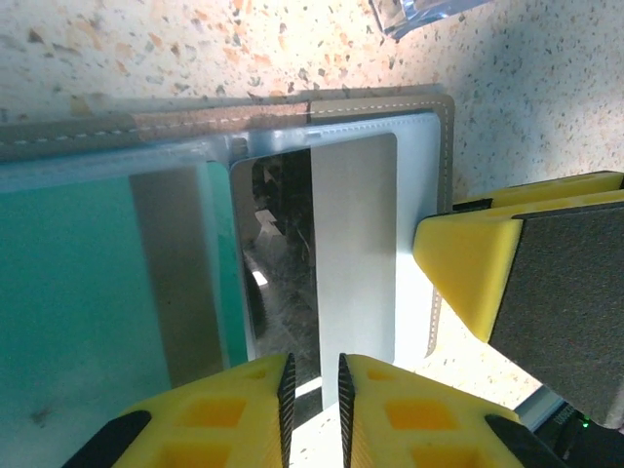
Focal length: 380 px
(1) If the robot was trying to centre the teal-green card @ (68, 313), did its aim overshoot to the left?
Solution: No
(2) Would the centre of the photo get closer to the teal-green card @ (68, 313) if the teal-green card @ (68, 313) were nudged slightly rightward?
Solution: Yes
